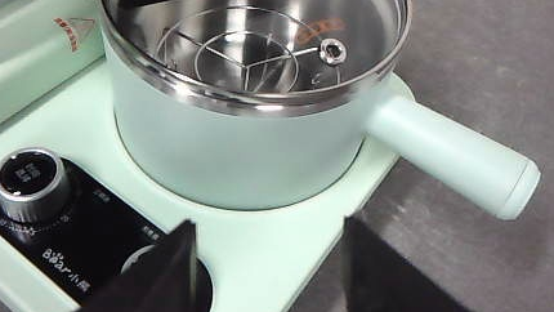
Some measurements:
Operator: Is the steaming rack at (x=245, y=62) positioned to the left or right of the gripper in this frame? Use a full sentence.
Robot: To line up with the steaming rack at (x=245, y=62), the gripper must shift left.
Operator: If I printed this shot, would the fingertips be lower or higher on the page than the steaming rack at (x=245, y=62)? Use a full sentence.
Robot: The fingertips are lower in the shot.
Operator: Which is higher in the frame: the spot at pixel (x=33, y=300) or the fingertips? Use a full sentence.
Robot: In the frame, the fingertips appear higher than the spot at pixel (x=33, y=300).
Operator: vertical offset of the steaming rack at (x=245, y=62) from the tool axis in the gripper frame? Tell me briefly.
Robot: It's 1.2 inches down.
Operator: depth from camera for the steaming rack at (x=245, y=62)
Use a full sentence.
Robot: Seen from the camera, the steaming rack at (x=245, y=62) lies at a depth of 13.4 inches.
